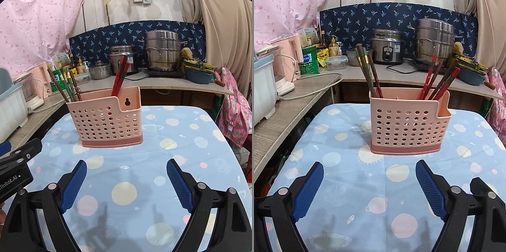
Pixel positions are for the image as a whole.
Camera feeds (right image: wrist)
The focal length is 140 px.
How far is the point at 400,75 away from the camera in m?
0.746

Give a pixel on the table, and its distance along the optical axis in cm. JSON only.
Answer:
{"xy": [368, 203], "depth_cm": 23.4}

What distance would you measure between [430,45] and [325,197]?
2.994ft

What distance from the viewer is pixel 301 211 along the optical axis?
0.201 ft

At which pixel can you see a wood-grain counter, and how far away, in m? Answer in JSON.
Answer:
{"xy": [254, 146], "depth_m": 0.239}

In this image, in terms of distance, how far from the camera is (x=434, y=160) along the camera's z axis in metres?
0.319

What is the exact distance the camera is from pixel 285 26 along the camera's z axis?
0.554 m

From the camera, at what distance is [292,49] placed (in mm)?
509

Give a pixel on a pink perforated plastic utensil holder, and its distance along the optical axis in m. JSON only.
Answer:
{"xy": [407, 126], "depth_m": 0.290}

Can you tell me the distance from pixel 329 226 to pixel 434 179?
0.216 m

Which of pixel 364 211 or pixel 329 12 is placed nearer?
pixel 364 211

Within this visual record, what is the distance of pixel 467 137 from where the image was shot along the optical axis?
38.3 cm

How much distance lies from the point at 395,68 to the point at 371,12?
59.3cm

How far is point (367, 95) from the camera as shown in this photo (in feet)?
2.803

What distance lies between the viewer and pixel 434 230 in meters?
0.186

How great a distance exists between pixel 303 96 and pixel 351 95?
1.409 ft

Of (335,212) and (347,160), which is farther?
(347,160)

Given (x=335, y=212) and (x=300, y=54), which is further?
(x=300, y=54)

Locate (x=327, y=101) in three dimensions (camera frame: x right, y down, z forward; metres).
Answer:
(-0.283, -0.129, 0.703)

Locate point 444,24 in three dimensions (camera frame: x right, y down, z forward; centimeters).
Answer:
(41.9, -62.1, 62.6)
